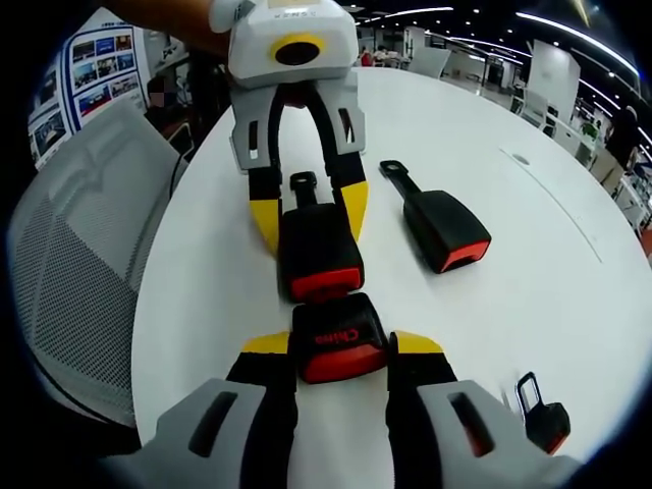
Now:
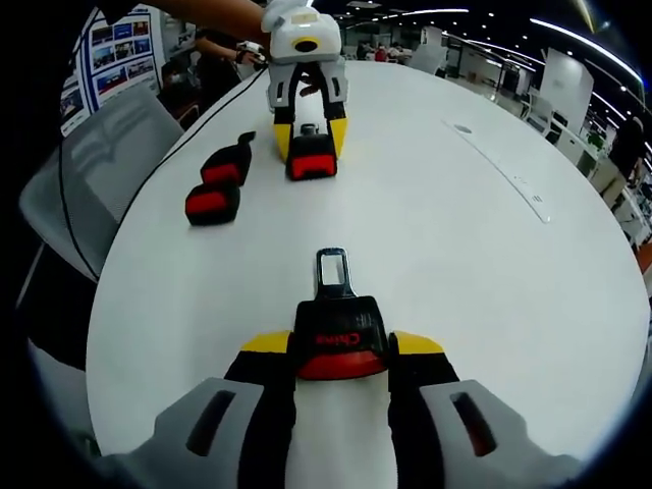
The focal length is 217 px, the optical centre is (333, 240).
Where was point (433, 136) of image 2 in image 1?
[508, 168]
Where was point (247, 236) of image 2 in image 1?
hidden
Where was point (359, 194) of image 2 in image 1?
[507, 274]
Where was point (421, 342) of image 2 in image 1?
on the gripper
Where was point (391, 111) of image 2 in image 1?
[452, 132]
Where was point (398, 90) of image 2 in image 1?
[430, 100]
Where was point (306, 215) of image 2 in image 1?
[474, 322]
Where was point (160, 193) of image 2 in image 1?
[177, 274]
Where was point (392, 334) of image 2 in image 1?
on the gripper
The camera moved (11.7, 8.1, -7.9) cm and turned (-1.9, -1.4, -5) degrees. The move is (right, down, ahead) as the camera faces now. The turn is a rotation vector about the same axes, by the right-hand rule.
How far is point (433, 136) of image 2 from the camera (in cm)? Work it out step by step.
Match in image 1: (508, 168)
Lens distortion: too large to triangulate
Depth ≈ 30.8 cm
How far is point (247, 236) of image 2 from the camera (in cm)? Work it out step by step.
Match in image 1: hidden, so can't triangulate
Depth ≈ 17.8 cm
